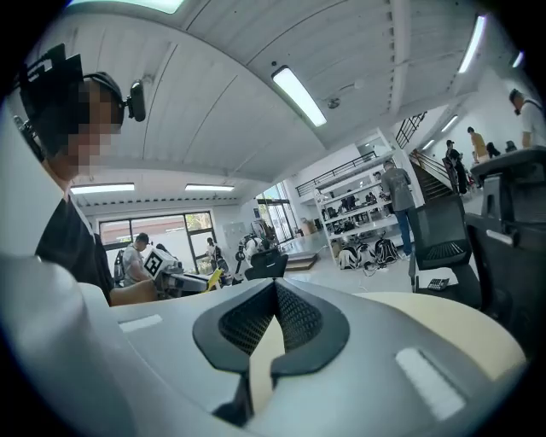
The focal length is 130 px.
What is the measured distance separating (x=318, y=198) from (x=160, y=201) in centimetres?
434.3

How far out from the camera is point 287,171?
12.341 ft

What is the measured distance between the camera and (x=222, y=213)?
4.488 m

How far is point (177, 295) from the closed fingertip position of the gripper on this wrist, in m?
0.329

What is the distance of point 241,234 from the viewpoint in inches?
176.87

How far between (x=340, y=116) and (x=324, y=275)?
3261 millimetres

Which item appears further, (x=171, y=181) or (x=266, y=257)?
(x=171, y=181)

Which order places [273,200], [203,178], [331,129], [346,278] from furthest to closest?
[273,200], [203,178], [331,129], [346,278]

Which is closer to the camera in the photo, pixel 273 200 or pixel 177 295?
pixel 177 295

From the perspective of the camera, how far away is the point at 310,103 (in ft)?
4.188

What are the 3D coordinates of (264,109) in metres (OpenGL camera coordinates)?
(-0.153, 1.589, -1.591)

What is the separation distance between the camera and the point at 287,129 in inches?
85.04

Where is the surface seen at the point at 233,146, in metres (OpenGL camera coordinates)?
(-0.777, 1.331, -2.209)

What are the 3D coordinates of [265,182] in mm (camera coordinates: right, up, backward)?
(-264, 1058, -3892)

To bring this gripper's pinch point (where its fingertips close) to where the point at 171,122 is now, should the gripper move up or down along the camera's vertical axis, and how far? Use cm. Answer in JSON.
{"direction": "up", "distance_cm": 130.6}

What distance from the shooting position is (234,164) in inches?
110.95

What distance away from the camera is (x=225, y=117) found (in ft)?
4.980

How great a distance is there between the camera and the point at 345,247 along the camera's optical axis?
7.591ft

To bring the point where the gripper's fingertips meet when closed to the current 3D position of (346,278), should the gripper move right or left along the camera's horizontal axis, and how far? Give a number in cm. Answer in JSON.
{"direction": "right", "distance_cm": 126.6}

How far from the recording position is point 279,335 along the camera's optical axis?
1.436 feet

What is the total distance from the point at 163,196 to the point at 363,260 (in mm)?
5004

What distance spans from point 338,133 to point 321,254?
10.944 feet

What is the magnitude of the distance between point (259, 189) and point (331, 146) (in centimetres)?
258.1

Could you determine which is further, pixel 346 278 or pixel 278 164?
pixel 278 164

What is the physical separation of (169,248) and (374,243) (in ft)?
17.286

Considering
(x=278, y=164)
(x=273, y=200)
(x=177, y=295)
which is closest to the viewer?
(x=177, y=295)

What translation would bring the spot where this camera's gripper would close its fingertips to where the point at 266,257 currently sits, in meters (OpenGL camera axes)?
(-0.071, -0.361, -1.158)
